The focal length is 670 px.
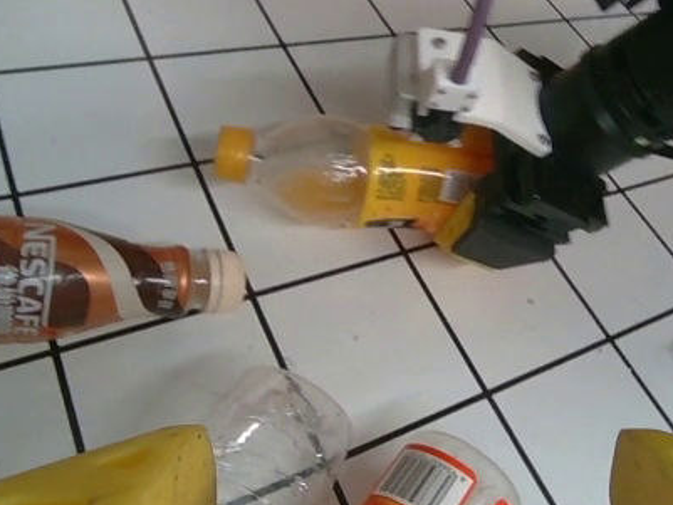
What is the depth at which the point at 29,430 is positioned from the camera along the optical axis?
0.31m

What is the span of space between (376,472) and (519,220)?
5.68 inches

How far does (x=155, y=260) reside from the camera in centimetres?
33.0

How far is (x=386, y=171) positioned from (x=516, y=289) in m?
0.13

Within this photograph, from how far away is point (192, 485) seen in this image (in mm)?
90

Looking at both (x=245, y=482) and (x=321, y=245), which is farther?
(x=321, y=245)

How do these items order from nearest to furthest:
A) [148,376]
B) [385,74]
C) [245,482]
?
[245,482], [148,376], [385,74]

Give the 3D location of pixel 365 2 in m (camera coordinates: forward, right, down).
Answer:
(0.563, 0.025, -0.216)

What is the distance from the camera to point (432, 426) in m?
0.35

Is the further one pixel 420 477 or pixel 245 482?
pixel 245 482

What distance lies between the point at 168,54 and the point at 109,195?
0.13m

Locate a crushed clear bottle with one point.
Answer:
(264, 467)

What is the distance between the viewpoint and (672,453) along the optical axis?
0.08 metres

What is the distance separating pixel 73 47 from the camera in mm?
456

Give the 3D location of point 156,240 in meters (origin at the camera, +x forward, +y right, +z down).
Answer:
(0.382, -0.099, -0.007)

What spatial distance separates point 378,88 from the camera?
500mm

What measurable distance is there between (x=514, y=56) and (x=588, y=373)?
193mm

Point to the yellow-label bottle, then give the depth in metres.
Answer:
(373, 173), 0.353 metres

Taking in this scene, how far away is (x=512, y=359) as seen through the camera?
38.4 cm

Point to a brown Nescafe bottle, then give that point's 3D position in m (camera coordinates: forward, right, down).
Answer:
[20, 274], at (0.297, -0.134, 0.009)
